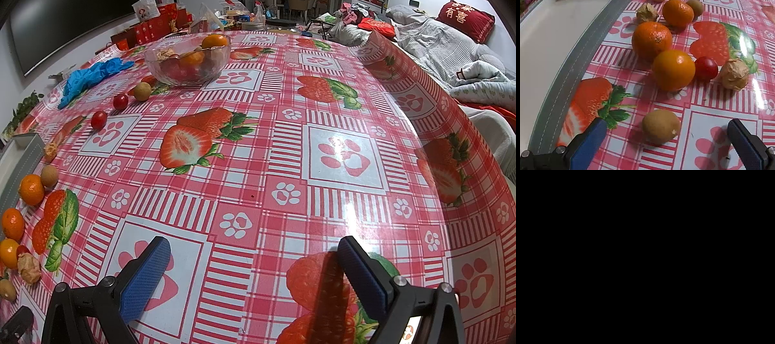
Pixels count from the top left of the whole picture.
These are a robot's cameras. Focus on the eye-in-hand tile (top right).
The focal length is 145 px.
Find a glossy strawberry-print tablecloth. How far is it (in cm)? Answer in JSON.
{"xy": [711, 152], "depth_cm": 10.0}
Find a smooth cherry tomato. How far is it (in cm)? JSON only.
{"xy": [706, 68], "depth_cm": 12.3}
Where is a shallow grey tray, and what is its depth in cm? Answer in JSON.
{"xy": [608, 20], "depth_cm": 15.8}
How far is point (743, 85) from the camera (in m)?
0.11
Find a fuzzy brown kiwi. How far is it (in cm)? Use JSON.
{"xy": [660, 129], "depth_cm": 9.2}
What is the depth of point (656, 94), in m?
0.13
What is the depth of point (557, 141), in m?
0.10
